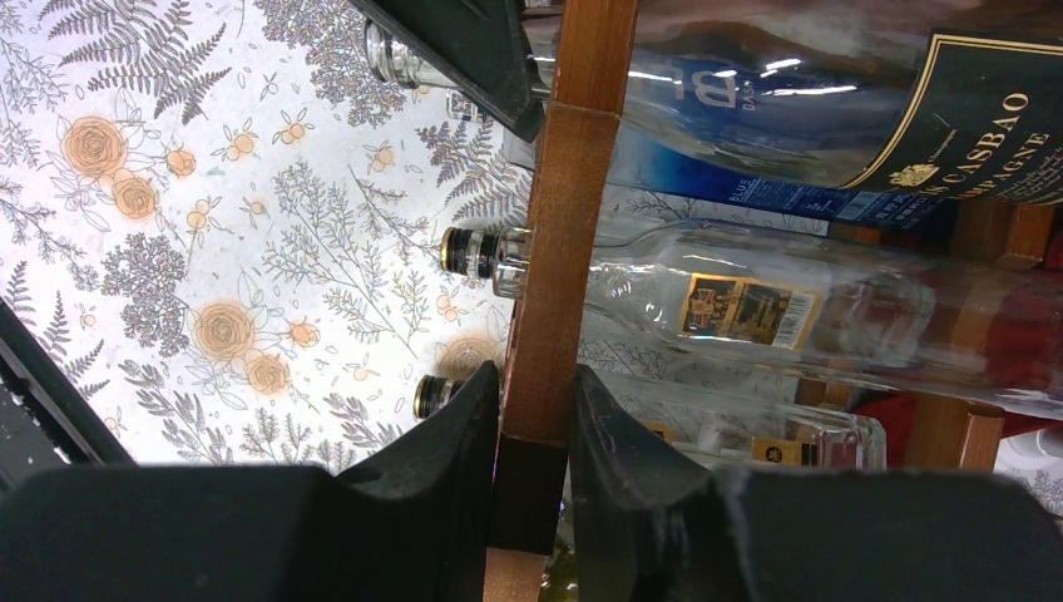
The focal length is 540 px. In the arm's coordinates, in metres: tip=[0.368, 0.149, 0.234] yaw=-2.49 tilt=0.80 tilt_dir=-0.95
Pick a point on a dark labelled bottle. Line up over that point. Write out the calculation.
Dark labelled bottle: at (806, 306)
Where the gripper would land: (533, 373)
Gap right in the image ≈ 0.123 m
Gap up in the image ≈ 0.012 m
Image right, in the arm's axes = (cos(yaw), sin(yaw)) = (cos(-2.49), sin(-2.49)) = (-0.795, -0.606)
Image up, in the arm's axes = (-sin(yaw), cos(yaw)) = (0.606, -0.795)
Move = gap right × image right + gap up × image up = 0.123 × (-0.795, -0.606) + 0.012 × (0.606, -0.795) = (-0.091, -0.084) m
New position = tip + move = (0.368, 0.149) + (-0.091, -0.084) = (0.277, 0.065) m
Distance to move = √((-0.091)² + (-0.084)²) = 0.124 m
Lined up before the move (within 0.02 m)? 0.124 ≥ 0.02, so no
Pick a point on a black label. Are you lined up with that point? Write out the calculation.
Black label: at (975, 144)
Where the gripper would land: (533, 373)
Gap right in the image ≈ 0.161 m
Gap up in the image ≈ 0.073 m
Image right, in the arm's axes = (cos(yaw), sin(yaw)) = (cos(-2.49), sin(-2.49)) = (-0.795, -0.606)
Image up, in the arm's axes = (-sin(yaw), cos(yaw)) = (0.606, -0.795)
Move = gap right × image right + gap up × image up = 0.161 × (-0.795, -0.606) + 0.073 × (0.606, -0.795) = (-0.084, -0.156) m
New position = tip + move = (0.368, 0.149) + (-0.084, -0.156) = (0.284, -0.007) m
Distance to move = √((-0.084)² + (-0.156)²) = 0.177 m
Lined up (within 0.02 m)? 0.177 ≥ 0.02, so no
